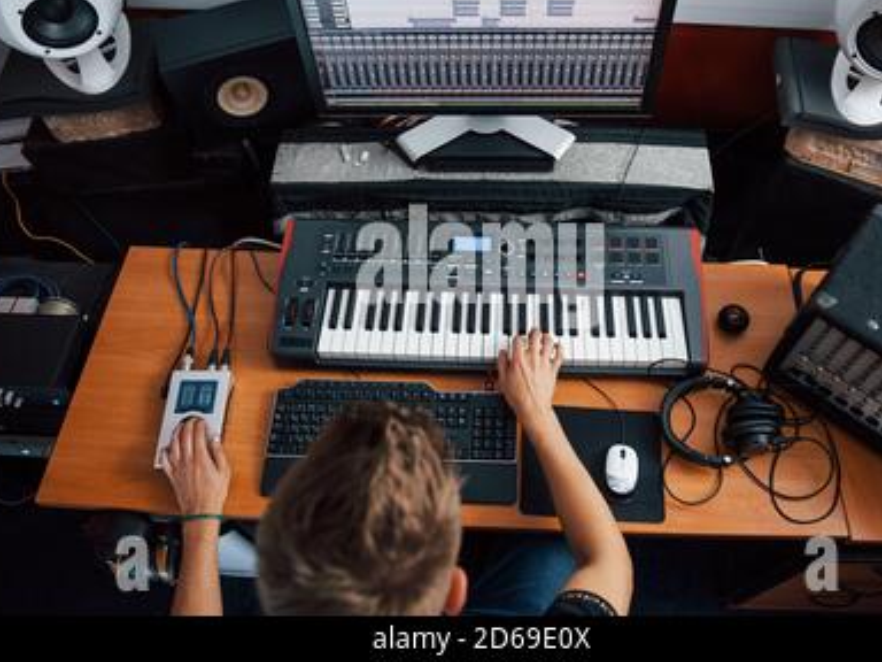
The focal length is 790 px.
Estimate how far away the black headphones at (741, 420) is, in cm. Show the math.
Endpoints: (658, 417), (786, 417)
Physical size: about 20.4 cm
Size in the image = 786 - 658 = 128 px
Depth = focal length * physical size / size in the image = 790 * 20.4 / 128 = 125.9 cm
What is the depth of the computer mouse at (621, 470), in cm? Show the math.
Endpoints: (620, 443), (620, 496)
Physical size: about 8.4 cm
Size in the image = 496 - 443 = 53 px
Depth = focal length * physical size / size in the image = 790 * 8.4 / 53 = 125.2 cm
